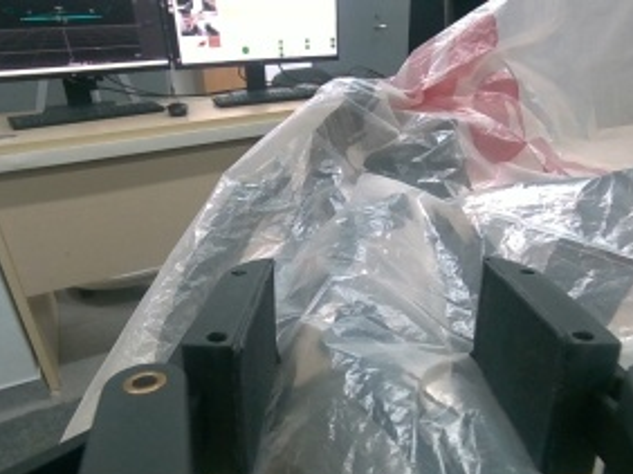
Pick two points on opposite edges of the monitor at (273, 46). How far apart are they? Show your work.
Real size ≈ 57.6 cm
Edges: (173, 46), (335, 46)
Size in the image = 335 − 173 = 162 px
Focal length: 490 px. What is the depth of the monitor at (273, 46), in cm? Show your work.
Distance from the camera = focal length × real size ÷ size in the image = 490 × 57.6 ÷ 162 = 174.2 cm
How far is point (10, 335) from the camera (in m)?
1.332
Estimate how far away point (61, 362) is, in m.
1.582
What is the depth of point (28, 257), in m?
1.302
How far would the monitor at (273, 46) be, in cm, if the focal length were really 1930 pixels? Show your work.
Distance from the camera = focal length × real size ÷ size in the image = 1930 × 57.6 ÷ 162 = 686.2 cm
